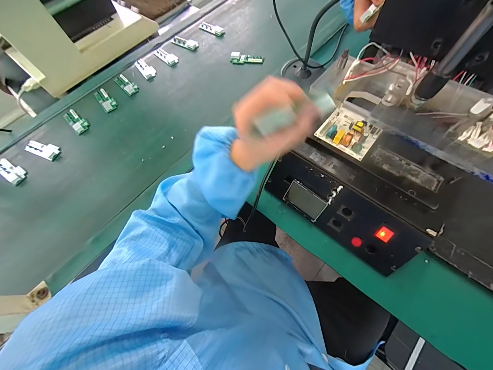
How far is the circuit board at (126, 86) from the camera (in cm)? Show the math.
Endpoints: (118, 75), (135, 93)
True size ~ 7.5 cm
Apparent size = sqrt((135 - 118)**2 + (93 - 75)**2) = 25 px
Focal length ~ 210 px
Depth = focal length * true size / apparent size = 210 * 7.5 / 25 = 63.0 cm
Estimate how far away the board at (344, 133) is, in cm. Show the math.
Endpoints: (327, 118), (371, 147)
True size ~ 9.1 cm
Apparent size = sqrt((371 - 327)**2 + (147 - 118)**2) = 53 px
Depth = focal length * true size / apparent size = 210 * 9.1 / 53 = 36.1 cm
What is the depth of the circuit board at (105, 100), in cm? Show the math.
Endpoints: (98, 89), (113, 110)
True size ~ 7.3 cm
Apparent size = sqrt((113 - 98)**2 + (110 - 89)**2) = 26 px
Depth = focal length * true size / apparent size = 210 * 7.3 / 26 = 59.0 cm
